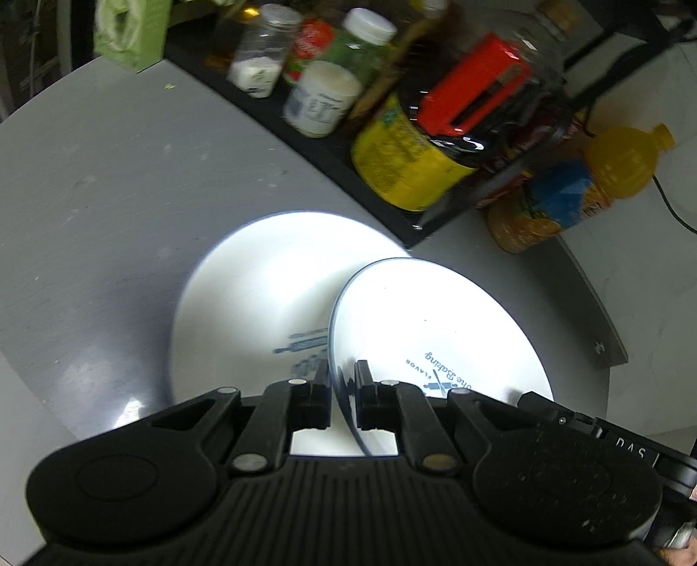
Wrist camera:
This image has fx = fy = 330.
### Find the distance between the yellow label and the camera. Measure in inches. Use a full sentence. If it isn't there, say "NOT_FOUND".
The range from the camera to the yellow label is 9.3 in.

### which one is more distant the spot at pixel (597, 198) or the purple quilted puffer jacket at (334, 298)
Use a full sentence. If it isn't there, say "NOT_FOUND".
NOT_FOUND

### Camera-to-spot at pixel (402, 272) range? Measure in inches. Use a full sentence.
Seen from the camera, the spot at pixel (402, 272) lies at a depth of 7.6 in.

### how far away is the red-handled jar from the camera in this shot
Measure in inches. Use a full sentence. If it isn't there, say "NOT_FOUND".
The z-distance from the camera to the red-handled jar is 6.7 in.

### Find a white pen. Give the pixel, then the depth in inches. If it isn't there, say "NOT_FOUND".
NOT_FOUND

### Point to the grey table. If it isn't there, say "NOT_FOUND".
(109, 209)

